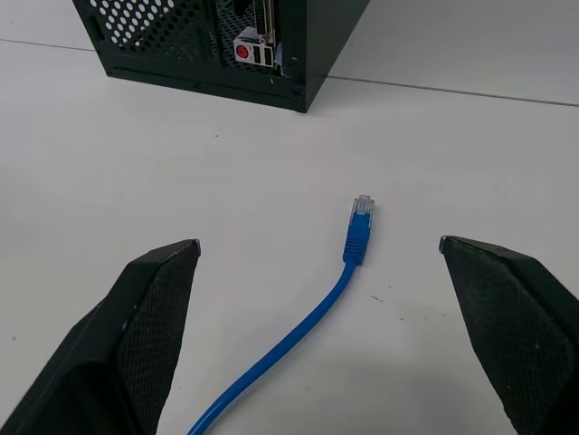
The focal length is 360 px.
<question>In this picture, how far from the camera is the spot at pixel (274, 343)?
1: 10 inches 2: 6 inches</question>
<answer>2</answer>
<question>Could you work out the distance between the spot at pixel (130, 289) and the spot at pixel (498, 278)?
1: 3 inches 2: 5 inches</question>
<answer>1</answer>
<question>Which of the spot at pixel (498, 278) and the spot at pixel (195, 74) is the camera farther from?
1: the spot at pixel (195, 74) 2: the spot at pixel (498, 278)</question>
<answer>1</answer>
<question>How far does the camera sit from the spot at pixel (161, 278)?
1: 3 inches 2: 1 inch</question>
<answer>1</answer>
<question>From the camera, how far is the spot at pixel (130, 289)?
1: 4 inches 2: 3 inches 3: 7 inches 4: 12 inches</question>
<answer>2</answer>
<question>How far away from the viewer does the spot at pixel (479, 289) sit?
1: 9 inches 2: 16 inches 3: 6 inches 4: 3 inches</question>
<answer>4</answer>
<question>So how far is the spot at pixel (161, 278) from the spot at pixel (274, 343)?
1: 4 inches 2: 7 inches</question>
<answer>1</answer>
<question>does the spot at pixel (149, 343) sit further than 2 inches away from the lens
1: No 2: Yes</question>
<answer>2</answer>
